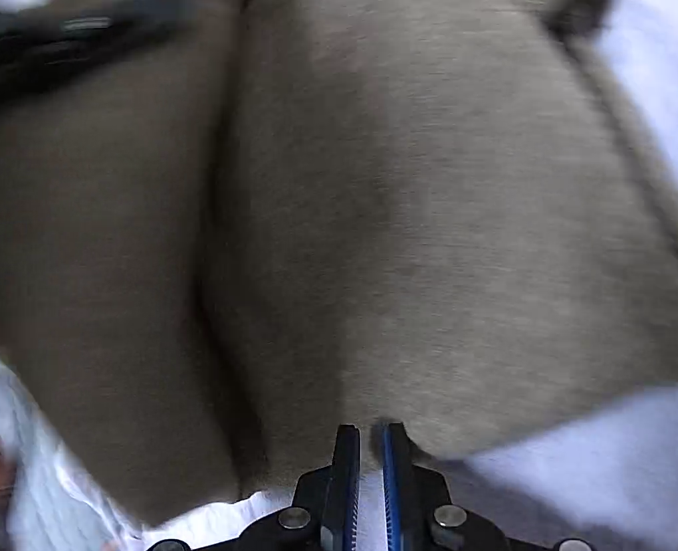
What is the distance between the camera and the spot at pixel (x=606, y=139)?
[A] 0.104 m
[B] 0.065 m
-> B
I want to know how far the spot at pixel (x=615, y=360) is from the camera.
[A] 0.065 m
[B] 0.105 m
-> A
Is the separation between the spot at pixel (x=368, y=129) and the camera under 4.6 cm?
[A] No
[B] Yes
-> A
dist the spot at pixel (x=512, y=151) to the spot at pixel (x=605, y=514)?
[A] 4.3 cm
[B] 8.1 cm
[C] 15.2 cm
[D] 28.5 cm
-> B
